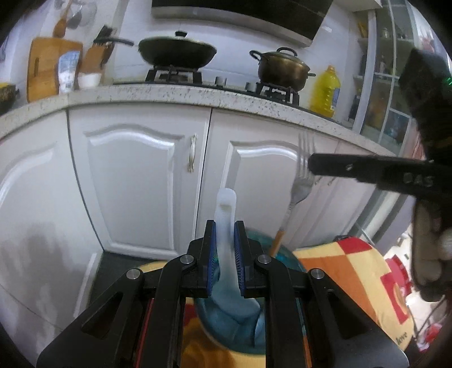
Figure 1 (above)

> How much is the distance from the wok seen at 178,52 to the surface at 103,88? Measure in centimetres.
30.3
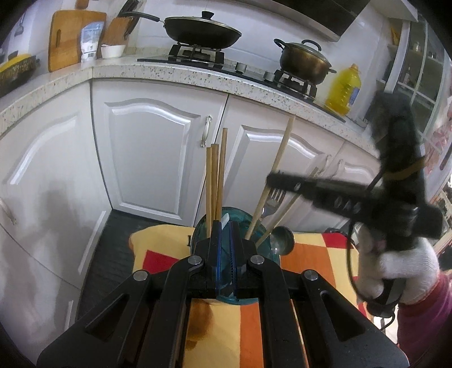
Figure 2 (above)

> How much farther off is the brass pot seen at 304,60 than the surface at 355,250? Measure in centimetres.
10.8
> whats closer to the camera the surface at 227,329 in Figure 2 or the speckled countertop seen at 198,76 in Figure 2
surface at 227,329 in Figure 2
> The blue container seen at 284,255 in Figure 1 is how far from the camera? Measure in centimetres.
17.0
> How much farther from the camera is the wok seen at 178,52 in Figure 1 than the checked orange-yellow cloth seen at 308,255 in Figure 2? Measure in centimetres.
9.6
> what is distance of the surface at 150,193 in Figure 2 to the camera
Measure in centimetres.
70.7
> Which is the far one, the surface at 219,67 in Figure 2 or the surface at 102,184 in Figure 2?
surface at 102,184 in Figure 2
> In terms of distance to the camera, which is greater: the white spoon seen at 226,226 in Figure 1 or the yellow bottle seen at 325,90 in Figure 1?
yellow bottle
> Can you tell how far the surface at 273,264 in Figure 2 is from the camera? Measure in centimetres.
7.6
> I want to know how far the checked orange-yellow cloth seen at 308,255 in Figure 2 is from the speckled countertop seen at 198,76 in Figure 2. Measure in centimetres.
52.3
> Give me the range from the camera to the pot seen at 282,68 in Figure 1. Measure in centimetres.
55.3
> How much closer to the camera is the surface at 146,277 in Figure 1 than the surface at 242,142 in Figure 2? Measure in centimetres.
46.8
